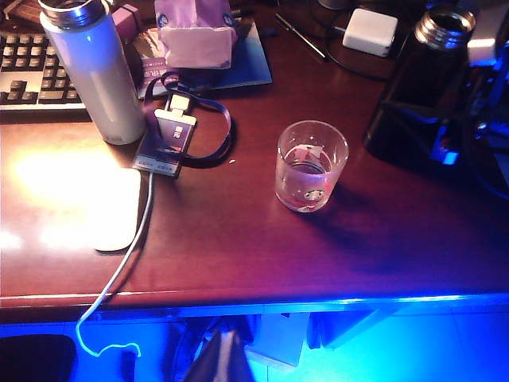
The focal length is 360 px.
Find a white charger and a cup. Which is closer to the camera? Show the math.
White charger: at (369, 30), depth ≈ 60.7 cm
Cup: at (312, 165), depth ≈ 45.6 cm
Comparison: 45.6 < 60.7
Answer: cup
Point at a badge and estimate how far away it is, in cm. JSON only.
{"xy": [167, 138], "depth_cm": 50.6}
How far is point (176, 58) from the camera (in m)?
0.528
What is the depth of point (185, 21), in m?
0.497
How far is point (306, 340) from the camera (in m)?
1.126
